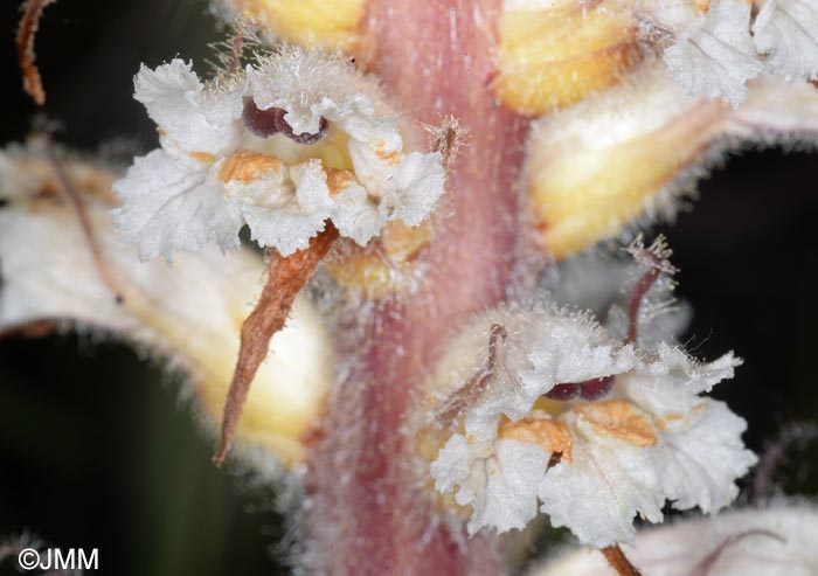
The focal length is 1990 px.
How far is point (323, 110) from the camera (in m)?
0.103
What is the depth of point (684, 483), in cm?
11.2
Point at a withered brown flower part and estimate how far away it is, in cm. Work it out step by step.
Pixel: (269, 324)
Opposite edges: (213, 459), (327, 221)
Apparent size = √((327 − 213)² + (459 − 221)²) = 264 px
True size ≈ 1.4 cm
Depth = focal length × true size / apparent size = 1990 × 1.4 / 264 = 10.6 cm
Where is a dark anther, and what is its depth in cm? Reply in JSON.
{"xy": [277, 124], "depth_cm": 10.5}
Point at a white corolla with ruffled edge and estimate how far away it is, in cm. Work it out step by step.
Pixel: (269, 167)
Opposite edges: (129, 169), (439, 153)
Apparent size = √((439 − 129)² + (169 − 153)²) = 310 px
True size ≈ 1.6 cm
Depth = focal length × true size / apparent size = 1990 × 1.6 / 310 = 10.3 cm
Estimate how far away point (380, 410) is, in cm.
11.7
